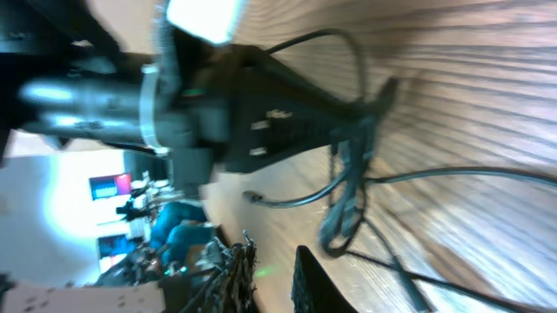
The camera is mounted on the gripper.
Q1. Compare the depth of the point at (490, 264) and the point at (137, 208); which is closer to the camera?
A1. the point at (490, 264)

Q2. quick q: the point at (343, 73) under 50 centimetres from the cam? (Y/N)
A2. Y

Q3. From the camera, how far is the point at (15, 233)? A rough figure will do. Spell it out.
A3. two hundred seventy-five centimetres

